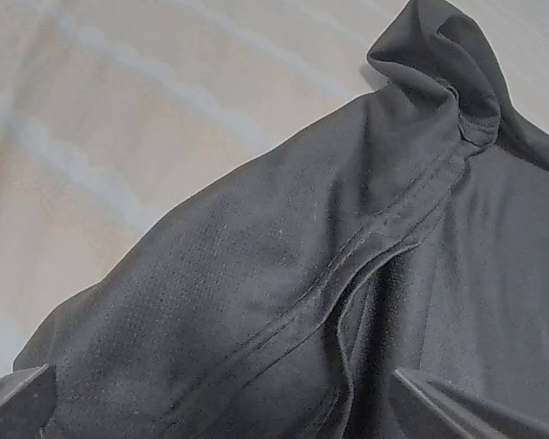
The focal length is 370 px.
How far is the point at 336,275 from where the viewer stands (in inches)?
6.11

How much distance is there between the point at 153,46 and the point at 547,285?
0.946 feet

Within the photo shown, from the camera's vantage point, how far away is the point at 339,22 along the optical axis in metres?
0.279

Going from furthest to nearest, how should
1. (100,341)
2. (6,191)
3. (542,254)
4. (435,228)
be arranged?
(542,254) > (435,228) > (6,191) > (100,341)

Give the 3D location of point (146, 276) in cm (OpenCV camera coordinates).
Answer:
(-4.5, 2.1, 12.4)

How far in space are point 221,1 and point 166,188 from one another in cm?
17.0

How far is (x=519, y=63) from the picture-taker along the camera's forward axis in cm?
37.8

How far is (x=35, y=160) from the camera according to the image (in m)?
0.142

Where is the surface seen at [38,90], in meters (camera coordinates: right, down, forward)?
(-0.121, -0.067, 0.159)

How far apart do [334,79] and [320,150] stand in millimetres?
78

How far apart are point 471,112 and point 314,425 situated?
0.687ft

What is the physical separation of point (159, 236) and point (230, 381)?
6.0 centimetres

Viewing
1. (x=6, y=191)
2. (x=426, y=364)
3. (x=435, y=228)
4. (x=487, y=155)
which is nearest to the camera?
(x=6, y=191)

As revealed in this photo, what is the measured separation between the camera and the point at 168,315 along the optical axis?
12.1cm

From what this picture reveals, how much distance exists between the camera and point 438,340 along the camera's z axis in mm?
164

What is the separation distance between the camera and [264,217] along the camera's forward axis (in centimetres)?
15.8

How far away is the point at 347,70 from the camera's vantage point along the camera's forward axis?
9.69 inches

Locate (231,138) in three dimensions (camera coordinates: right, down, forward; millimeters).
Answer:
(-21, -41, 184)

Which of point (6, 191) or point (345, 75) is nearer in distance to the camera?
point (6, 191)

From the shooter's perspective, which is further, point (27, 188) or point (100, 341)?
point (27, 188)

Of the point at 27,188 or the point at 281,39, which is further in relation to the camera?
the point at 281,39

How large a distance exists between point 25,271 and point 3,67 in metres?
0.124

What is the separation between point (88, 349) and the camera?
0.105 meters
